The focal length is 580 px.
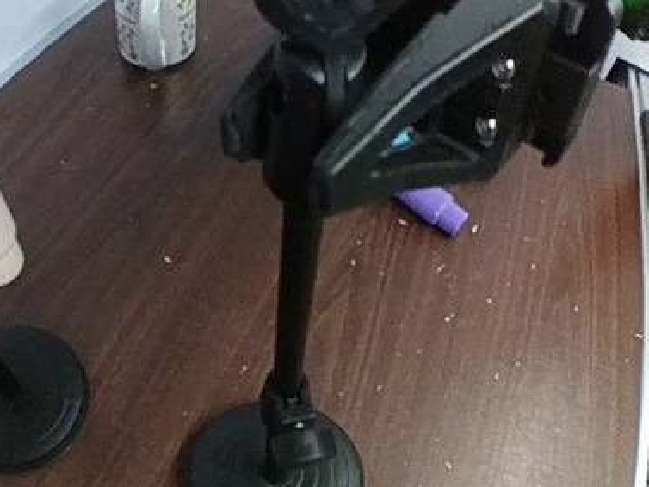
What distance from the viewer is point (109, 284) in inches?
17.07

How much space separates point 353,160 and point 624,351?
1.419ft

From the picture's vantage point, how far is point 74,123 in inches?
21.05

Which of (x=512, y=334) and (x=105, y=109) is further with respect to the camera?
(x=105, y=109)

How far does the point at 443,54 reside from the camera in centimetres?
13.2

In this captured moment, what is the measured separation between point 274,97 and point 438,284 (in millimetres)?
368

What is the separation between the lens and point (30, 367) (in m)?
0.36

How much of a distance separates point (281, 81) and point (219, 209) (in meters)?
0.38

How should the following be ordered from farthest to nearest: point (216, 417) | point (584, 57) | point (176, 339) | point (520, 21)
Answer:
point (176, 339) → point (216, 417) → point (584, 57) → point (520, 21)

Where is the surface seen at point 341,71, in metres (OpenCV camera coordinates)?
(0.004, -0.038, 0.125)

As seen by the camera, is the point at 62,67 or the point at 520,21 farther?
the point at 62,67

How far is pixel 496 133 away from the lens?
16.4 cm

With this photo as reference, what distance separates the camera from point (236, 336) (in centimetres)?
42.3

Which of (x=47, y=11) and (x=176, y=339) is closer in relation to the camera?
(x=176, y=339)

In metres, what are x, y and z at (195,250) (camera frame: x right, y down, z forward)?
(-0.105, 0.006, 0.465)

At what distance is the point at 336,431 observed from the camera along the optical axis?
1.237 feet

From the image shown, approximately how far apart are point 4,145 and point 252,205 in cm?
26.0

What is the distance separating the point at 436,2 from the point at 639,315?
17.47 inches

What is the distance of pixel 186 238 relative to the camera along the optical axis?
471mm

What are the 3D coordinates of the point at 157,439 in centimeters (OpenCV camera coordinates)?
(-11.3, 13.3, 36.7)

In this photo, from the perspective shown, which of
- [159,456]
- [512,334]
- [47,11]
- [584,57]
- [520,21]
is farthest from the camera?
[47,11]

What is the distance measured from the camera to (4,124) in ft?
1.72

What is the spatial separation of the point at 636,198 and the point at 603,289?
0.507ft
